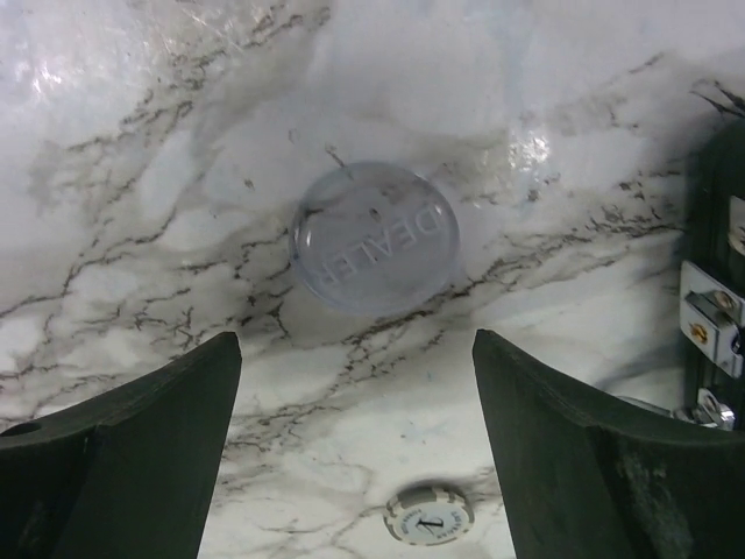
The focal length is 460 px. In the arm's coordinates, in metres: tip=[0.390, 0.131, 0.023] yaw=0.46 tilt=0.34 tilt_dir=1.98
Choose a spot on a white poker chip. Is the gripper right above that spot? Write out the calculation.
White poker chip: pixel (423, 515)
Going straight down, the gripper lands at: (357, 326)
Gap right in the picture ≈ 0.028 m
Gap up in the picture ≈ -0.106 m
Picture right, in the arm's axes = (cos(yaw), sin(yaw)) = (cos(0.46), sin(0.46)) = (0.896, 0.444)
Picture up, in the arm's axes = (-sin(yaw), cos(yaw)) = (-0.444, 0.896)
Move = gap right * picture right + gap up * picture up = 0.028 * (0.896, 0.444) + (-0.106) * (-0.444, 0.896) = (0.072, -0.083) m
New position = tip + move = (0.390, 0.131) + (0.072, -0.083) = (0.462, 0.048) m
Length of the move = sqrt(0.072^2 + (-0.083)^2) = 0.110 m
Lined up (within 0.02 m)? 0.110 >= 0.02, so no
